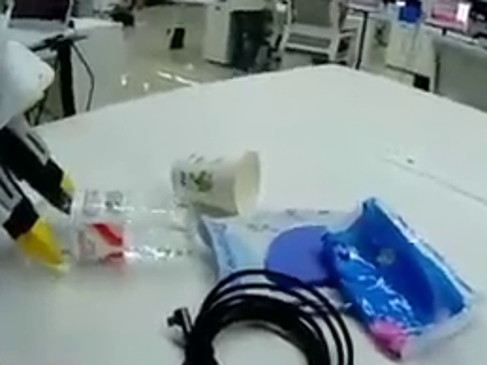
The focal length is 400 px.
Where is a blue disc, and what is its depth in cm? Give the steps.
Position in the image: (296, 251)
Edge pixels: (267, 255), (322, 255)
Span in pixels = 322 - 267 = 55 px
Actual span: about 5.1 cm
Depth = focal length * actual span / span in pixels = 400 * 5.1 / 55 = 37.1 cm
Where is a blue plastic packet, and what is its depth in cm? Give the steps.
Position in the image: (395, 283)
Edge pixels: (359, 314), (428, 245)
Span in pixels = sqrt((428 - 359)^2 + (314 - 245)^2) = 98 px
Actual span: about 8.3 cm
Depth = focal length * actual span / span in pixels = 400 * 8.3 / 98 = 33.9 cm
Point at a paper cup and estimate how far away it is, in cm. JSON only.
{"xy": [215, 183], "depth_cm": 39.9}
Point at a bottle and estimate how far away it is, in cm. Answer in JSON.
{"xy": [111, 226], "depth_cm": 31.1}
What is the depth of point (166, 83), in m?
3.425
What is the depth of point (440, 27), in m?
3.091
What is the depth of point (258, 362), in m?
0.273
